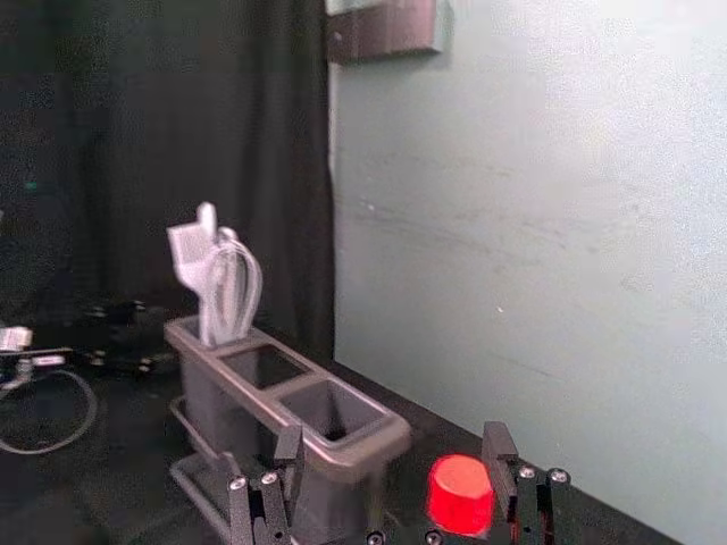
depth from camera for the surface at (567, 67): The distance from the camera to the surface at (567, 67) is 65.4cm.
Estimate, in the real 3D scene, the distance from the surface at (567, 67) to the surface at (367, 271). The distance separating the surface at (567, 67) and the surface at (367, 271) is roughly 55.8cm.
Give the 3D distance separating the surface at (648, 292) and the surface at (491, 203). The surface at (648, 292) and the surface at (491, 203) are 27.8cm apart.
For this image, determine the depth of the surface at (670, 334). Seen from the camera, the surface at (670, 334) lies at a depth of 63.0cm.
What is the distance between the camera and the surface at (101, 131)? By my estimate, the surface at (101, 131) is 78.0cm from the camera.
